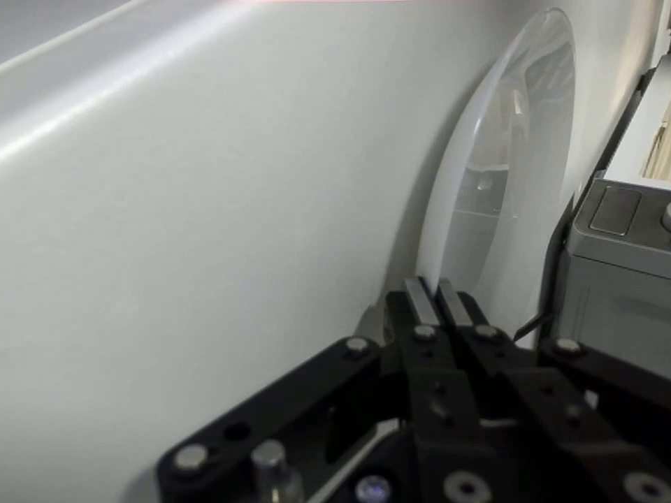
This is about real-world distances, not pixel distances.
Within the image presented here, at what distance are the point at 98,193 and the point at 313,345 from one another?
8.4cm

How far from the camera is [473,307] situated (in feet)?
0.494

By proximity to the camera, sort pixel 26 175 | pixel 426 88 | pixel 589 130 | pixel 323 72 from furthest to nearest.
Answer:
pixel 589 130, pixel 426 88, pixel 323 72, pixel 26 175

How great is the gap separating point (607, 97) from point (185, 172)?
472mm

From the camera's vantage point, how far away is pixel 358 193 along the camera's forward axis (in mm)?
144

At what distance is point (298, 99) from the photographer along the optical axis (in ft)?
0.373

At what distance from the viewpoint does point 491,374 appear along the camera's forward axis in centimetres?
11.0

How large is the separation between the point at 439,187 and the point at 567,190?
295 mm

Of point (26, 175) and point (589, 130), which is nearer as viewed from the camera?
point (26, 175)

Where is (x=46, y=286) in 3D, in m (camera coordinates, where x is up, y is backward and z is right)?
(-0.006, -0.078, -0.047)

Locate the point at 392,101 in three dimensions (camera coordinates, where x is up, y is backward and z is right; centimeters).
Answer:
(4.6, -14.7, 1.8)

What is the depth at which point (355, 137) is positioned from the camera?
5.36 inches

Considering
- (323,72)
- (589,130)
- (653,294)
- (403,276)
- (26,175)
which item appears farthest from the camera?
(589,130)

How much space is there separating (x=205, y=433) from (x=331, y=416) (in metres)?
0.028

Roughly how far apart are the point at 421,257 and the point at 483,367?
0.212 ft

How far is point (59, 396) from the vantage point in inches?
3.32

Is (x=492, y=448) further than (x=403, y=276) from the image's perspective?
No

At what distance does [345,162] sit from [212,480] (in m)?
0.088

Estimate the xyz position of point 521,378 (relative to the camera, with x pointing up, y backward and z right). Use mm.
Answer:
(-27, -102, 39)

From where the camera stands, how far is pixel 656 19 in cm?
58.9

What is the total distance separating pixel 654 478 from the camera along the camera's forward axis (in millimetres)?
72

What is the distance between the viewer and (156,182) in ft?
0.291

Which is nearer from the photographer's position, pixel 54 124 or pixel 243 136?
pixel 54 124
